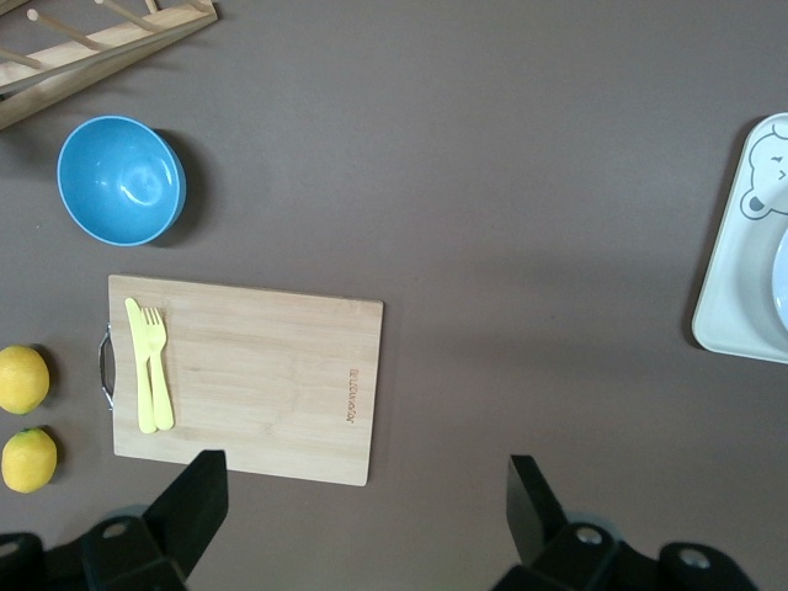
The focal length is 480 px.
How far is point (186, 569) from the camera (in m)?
0.126
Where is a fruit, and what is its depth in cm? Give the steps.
Location: (22, 368)
Endpoints: (24, 346), (24, 413)
Size in pixels = 413 - 346 = 67 px
Physical size ≈ 8.0 cm
Distance = focal length · physical size / size in pixels = 480 · 8.0 / 67 = 57.3 cm
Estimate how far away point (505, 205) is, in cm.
54.0
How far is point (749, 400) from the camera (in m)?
0.568
